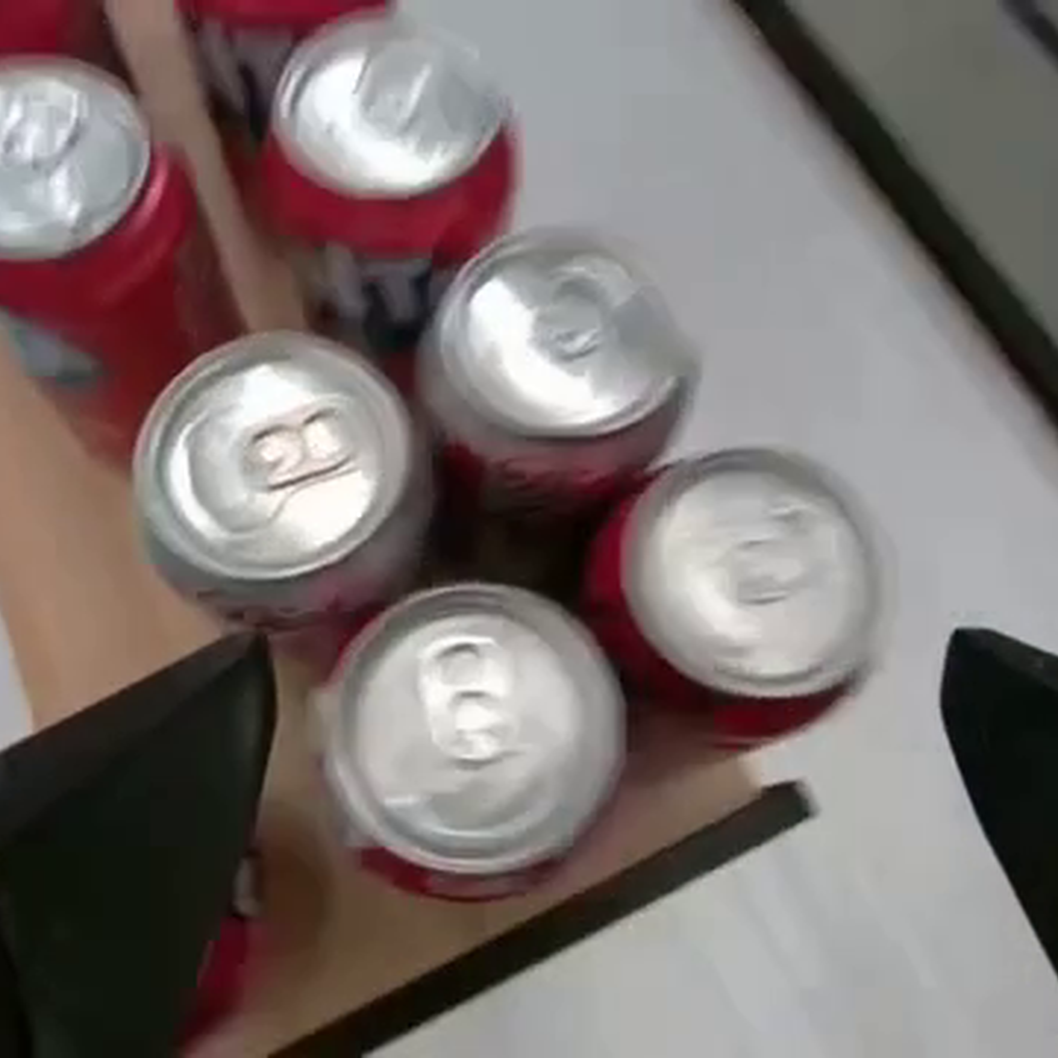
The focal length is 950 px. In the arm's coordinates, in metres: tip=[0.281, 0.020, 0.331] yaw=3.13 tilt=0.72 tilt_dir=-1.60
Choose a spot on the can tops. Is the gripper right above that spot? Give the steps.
Can tops: at (465, 706)
Where the gripper would land: (573, 767)
Offset right in the image: about -0.020 m
Offset up in the image: about 0.012 m
Image right, in the arm's axes = (cos(yaw), sin(yaw)) = (cos(3.13), sin(3.13)) = (-1.000, 0.012)
Image up, in the arm's axes = (-sin(yaw), cos(yaw)) = (-0.012, -1.000)
Move = offset right * image right + offset up * image up = -0.020 * (-1.000, 0.012) + 0.012 * (-0.012, -1.000) = (0.020, -0.012) m
Target = tip + move = (0.281, 0.020) + (0.020, -0.012) = (0.301, 0.008) m
Distance to move = sqrt(0.020^2 + (-0.012)^2) = 0.023 m
Lined up (within 0.02 m)? 0.023 >= 0.02, so no
